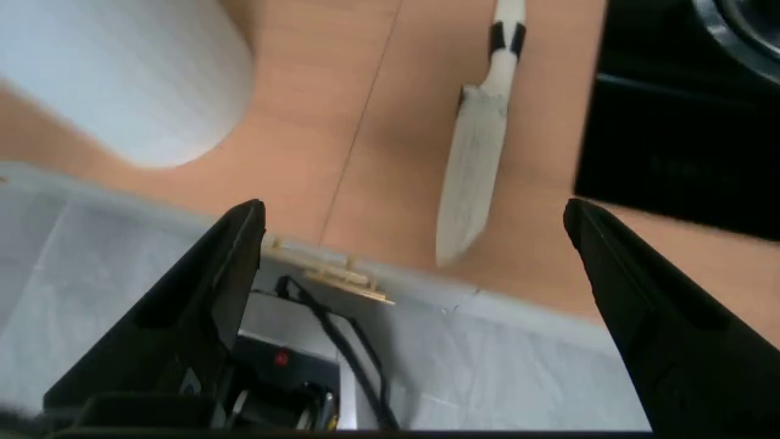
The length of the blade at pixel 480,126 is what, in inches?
6.1 inches or so.
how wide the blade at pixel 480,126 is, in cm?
4.3 centimetres or so.
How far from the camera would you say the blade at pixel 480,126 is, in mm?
I'd estimate 360 millimetres.
